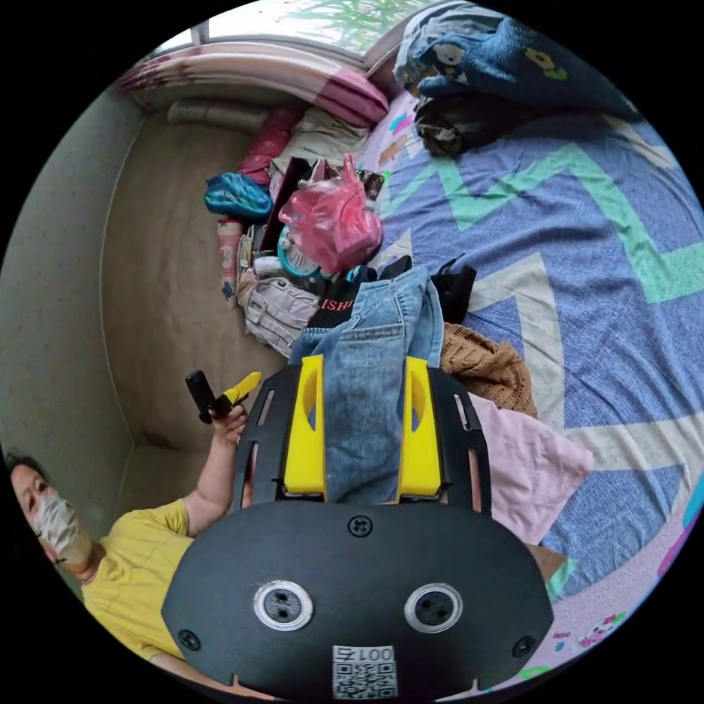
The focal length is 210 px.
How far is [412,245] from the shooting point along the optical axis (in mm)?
458

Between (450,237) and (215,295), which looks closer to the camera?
(450,237)

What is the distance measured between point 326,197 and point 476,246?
1.617 ft

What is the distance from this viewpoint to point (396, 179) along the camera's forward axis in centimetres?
56.4

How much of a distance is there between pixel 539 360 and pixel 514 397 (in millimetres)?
62

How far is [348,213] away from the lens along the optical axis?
0.548m

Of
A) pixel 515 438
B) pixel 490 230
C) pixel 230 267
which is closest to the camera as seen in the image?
pixel 515 438

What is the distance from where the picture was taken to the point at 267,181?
3.987 ft

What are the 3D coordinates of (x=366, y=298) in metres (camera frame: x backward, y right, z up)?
(-0.298, 0.020, 0.077)

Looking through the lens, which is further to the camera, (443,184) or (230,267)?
(230,267)

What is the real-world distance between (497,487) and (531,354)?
177 mm

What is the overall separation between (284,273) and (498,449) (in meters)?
1.100

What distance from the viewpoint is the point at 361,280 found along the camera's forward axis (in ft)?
1.235

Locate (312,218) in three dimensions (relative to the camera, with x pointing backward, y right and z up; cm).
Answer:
(-61.3, -13.2, 44.1)

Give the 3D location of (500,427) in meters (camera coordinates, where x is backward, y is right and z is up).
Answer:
(-0.200, 0.173, -0.086)

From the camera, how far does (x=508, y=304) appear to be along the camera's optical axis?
0.829 ft

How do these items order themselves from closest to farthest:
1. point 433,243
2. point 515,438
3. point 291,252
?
point 515,438 → point 433,243 → point 291,252

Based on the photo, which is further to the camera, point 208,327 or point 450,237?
point 208,327

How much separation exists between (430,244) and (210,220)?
6.958 feet

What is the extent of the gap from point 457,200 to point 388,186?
1.286 ft

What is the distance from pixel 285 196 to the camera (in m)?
0.811

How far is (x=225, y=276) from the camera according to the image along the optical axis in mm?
1526

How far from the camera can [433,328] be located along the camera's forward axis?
262mm
